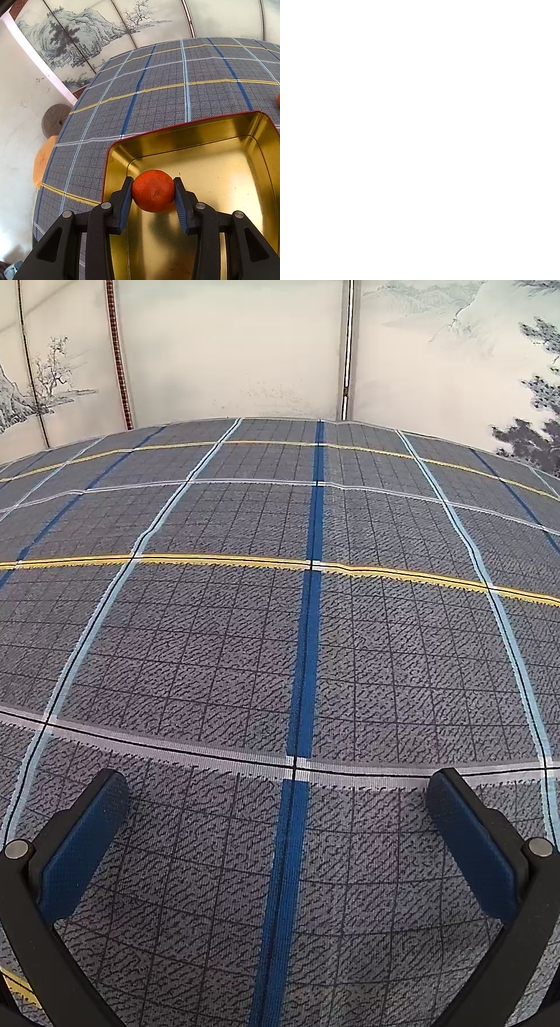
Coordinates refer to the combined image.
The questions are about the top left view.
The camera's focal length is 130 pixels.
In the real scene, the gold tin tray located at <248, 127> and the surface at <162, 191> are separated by 11.9 centimetres, point to point.
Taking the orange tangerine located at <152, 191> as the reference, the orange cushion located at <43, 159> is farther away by 54.3 centimetres.
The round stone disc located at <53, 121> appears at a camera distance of 124.3 centimetres.
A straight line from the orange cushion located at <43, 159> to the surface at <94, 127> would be 63.6 centimetres long.
